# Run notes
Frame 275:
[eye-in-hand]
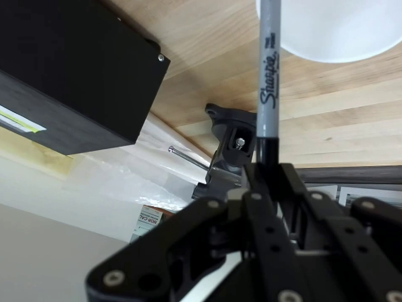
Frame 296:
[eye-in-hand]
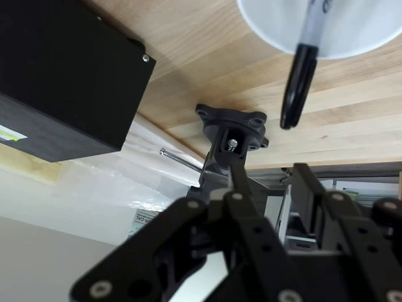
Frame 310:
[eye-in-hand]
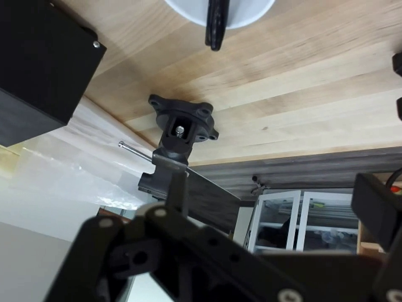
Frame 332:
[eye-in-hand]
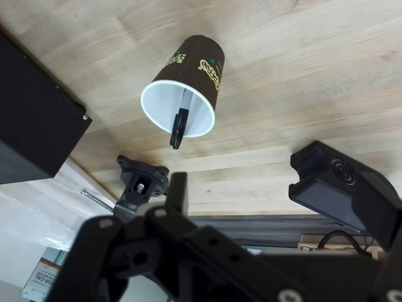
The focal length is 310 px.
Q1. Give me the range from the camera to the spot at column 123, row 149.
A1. I'd say 67.5 cm.

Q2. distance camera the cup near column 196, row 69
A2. The depth is 34.2 cm.

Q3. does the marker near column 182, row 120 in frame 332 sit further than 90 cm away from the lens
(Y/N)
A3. N

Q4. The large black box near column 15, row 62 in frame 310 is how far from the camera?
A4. 36.4 cm, roughly.

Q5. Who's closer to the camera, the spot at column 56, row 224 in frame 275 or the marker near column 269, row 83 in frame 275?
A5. That's the marker near column 269, row 83 in frame 275.

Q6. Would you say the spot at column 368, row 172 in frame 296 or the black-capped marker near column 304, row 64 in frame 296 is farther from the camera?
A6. The spot at column 368, row 172 in frame 296, it's more distant.

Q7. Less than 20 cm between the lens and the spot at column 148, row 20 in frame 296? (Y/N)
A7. N

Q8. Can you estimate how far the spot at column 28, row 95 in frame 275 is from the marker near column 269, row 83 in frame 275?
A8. Best guess: 28.8 cm.

